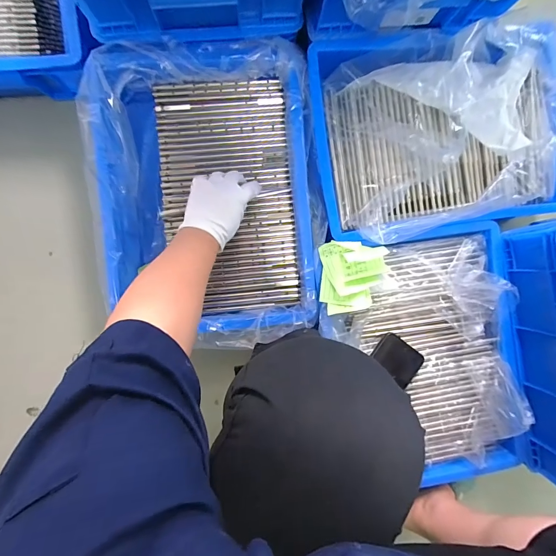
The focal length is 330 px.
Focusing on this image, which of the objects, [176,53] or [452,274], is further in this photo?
[452,274]

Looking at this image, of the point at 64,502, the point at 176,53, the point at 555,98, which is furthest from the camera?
the point at 555,98

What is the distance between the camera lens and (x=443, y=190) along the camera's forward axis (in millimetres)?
517

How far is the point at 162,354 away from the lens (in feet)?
0.786

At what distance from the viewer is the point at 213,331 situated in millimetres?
491

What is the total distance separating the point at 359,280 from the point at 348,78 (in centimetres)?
31.1

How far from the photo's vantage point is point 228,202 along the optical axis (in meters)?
0.447

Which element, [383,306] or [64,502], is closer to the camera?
[64,502]

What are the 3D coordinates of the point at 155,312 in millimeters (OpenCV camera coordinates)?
(-104, 29, 280)

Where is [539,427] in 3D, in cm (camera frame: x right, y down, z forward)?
(42.0, 24.1, 52.7)

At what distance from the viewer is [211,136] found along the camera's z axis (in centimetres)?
52.9

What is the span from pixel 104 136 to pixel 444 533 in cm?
77.6

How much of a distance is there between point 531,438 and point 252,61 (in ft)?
2.422

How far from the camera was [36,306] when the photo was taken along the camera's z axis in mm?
770

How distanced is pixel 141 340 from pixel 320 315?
298 mm

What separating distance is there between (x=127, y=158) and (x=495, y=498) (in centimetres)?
92.9

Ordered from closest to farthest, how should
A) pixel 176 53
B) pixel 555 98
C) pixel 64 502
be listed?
pixel 64 502
pixel 176 53
pixel 555 98

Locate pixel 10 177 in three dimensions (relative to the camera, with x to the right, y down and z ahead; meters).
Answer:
(-0.547, -0.206, 0.669)

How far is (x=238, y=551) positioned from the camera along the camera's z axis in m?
0.146

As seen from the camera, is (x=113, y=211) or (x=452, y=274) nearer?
(x=113, y=211)

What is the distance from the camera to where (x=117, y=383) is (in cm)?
20.3

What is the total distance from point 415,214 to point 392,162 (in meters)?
0.090

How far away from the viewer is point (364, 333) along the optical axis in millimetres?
518
